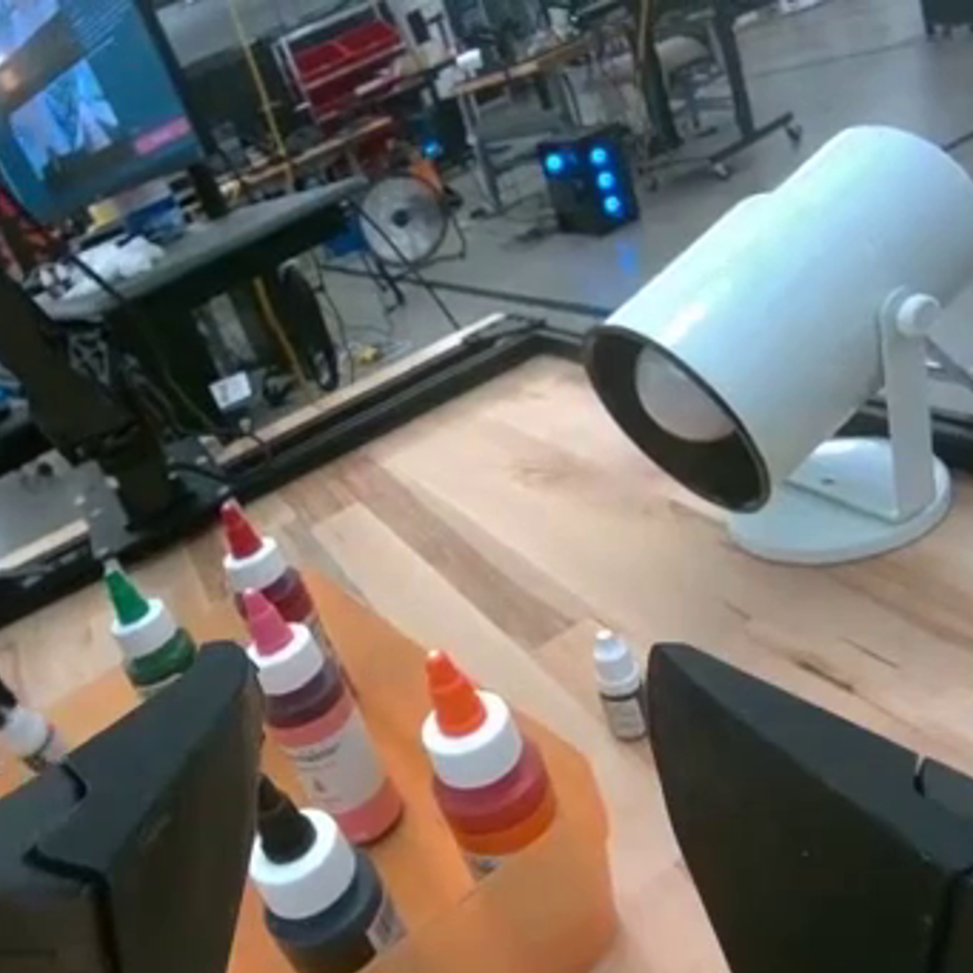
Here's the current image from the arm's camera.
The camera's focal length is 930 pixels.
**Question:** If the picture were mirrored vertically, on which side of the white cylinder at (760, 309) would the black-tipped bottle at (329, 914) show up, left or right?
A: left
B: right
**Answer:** A: left

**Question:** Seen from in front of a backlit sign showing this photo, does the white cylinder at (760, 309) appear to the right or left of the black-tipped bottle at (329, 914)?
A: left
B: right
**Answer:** B: right

